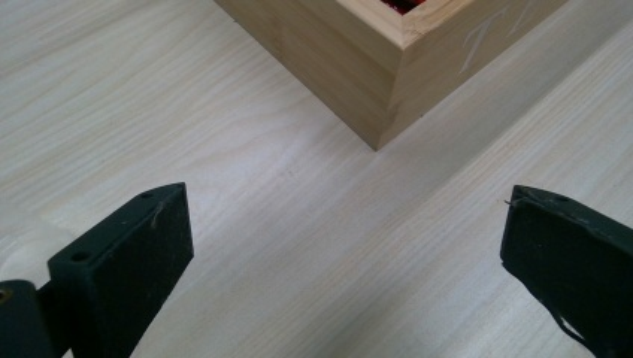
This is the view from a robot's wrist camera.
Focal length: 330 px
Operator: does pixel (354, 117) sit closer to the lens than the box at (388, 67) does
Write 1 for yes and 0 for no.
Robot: 0
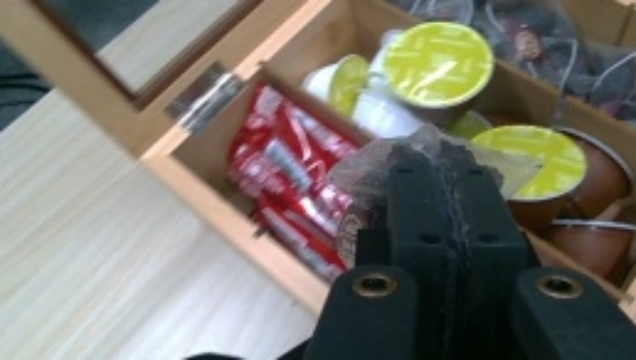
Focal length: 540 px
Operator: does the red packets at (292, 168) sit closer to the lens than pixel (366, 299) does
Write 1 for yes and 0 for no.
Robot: 0
